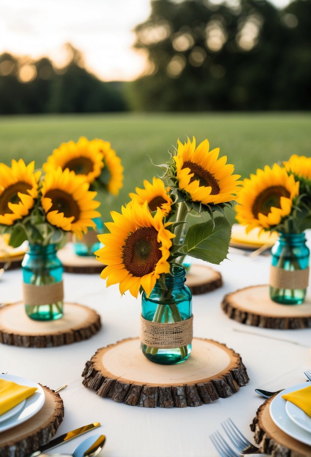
Find the real distance, not the image one, between the yellow plate at x=251, y=237 and the burlap ribbon wrap at x=166, y=333. Report lengths in millimeters. 919 mm
teleop here, will the teal glass mason jar at x=167, y=321 fit between the pads at 50 mm open? no
For my lab report, what is the width of the sunflower bouquet at x=170, y=240, in millimeters? 172 mm
How long is the wood slice coaster at x=163, y=379 in actual size, in millimeters? 228 mm
How long would the teal glass mason jar at x=167, y=321 be if I held it up to a ruler, in millimeters? 140 mm
